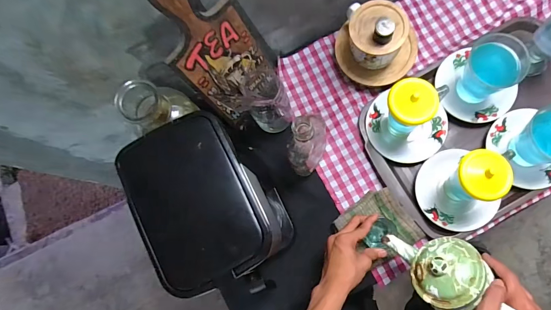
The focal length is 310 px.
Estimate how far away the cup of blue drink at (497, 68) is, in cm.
55.9
